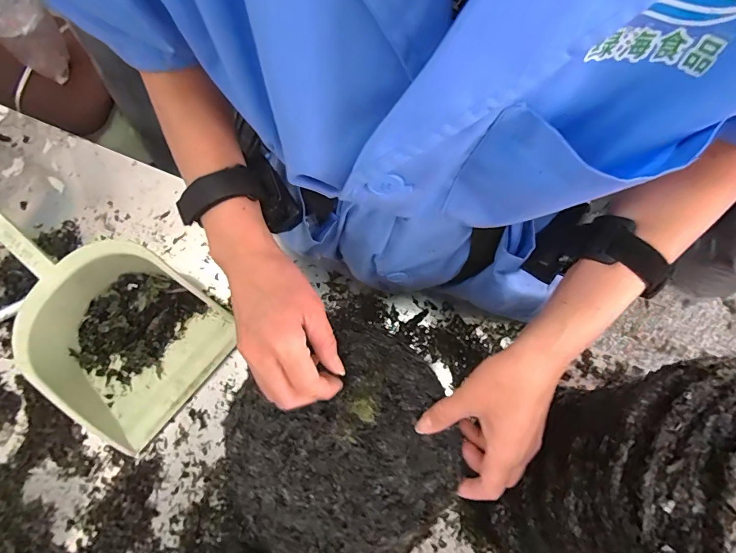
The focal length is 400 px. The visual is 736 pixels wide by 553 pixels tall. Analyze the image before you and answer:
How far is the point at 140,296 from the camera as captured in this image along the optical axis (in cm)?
55.5

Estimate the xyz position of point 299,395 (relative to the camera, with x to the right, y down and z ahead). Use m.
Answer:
(-0.051, 0.088, 0.294)

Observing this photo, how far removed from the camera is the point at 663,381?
0.965 feet

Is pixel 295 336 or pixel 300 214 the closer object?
pixel 295 336

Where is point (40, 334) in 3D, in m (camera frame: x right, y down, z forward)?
(-0.413, 0.073, 0.489)

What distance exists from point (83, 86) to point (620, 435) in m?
1.095

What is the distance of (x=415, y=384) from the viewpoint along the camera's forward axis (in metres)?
0.355

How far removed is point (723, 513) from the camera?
0.761 feet

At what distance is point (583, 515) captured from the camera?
0.322 meters

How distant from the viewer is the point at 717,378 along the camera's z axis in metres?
0.277

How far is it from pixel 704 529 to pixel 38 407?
713 millimetres

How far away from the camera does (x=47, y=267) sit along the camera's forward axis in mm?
496

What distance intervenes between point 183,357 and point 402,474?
35.6cm

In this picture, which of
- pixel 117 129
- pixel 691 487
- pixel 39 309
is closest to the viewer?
pixel 691 487

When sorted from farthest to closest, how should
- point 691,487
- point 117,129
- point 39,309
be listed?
point 117,129 > point 39,309 > point 691,487

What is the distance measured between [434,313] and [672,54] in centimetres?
43.7

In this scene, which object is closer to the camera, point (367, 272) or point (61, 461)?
point (367, 272)

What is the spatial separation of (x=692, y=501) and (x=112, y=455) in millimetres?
609

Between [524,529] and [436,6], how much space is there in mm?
501

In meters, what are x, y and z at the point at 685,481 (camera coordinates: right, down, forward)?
(0.189, 0.123, 0.247)

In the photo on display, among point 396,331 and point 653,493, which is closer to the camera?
point 653,493

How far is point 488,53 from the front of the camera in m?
0.146

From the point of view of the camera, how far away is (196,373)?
54.0 centimetres
